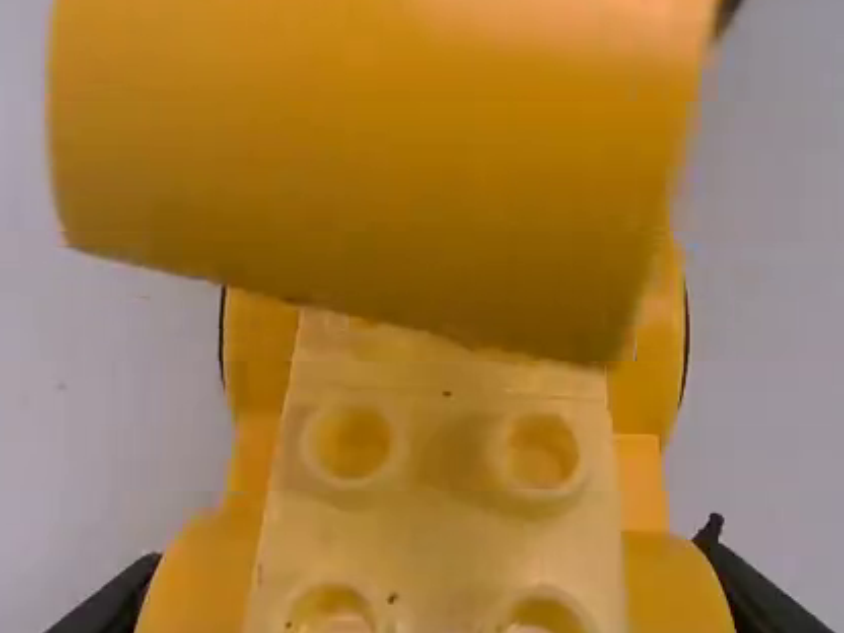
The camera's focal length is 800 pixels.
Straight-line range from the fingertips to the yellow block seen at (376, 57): 7.4 centimeters.
